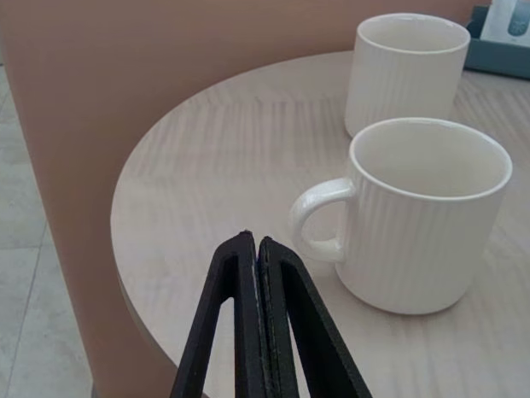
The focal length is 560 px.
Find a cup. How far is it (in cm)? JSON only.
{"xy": [420, 245], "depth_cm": 30.5}
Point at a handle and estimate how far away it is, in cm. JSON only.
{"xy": [332, 191], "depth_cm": 31.8}
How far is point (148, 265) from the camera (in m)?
0.39
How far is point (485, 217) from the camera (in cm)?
29.8
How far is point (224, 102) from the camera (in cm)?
56.7
